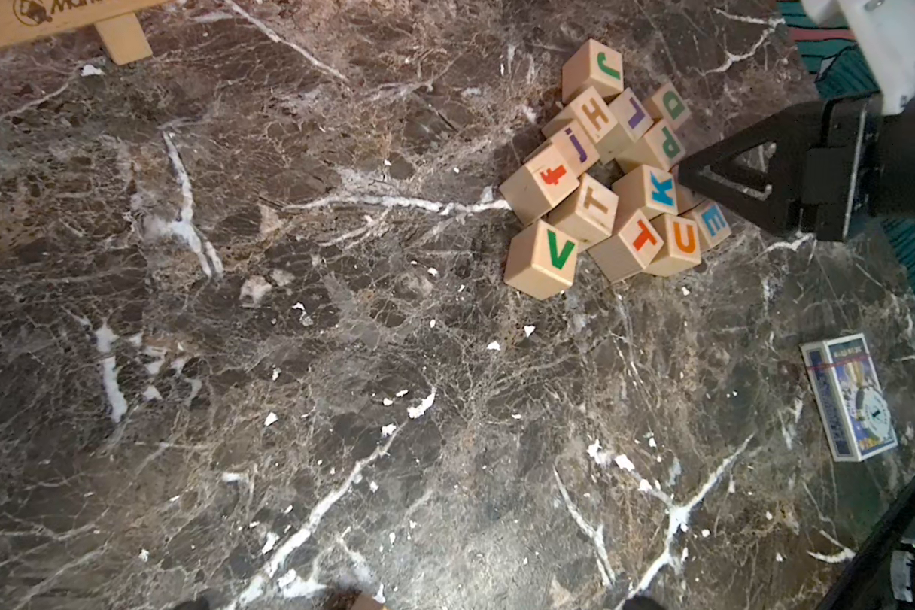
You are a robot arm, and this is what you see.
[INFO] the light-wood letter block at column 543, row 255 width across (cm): 4.0
